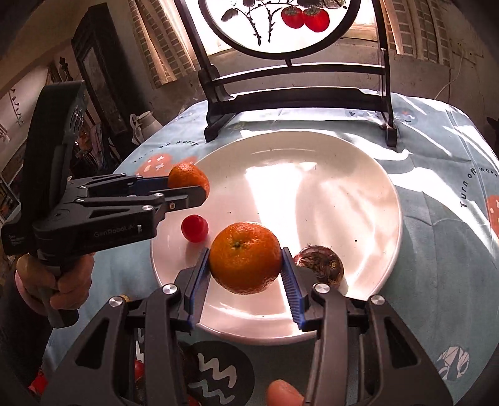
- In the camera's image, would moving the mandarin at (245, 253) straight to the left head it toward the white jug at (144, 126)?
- yes
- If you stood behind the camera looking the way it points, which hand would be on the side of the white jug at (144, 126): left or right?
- left
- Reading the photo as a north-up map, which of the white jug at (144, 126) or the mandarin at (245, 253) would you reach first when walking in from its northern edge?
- the white jug
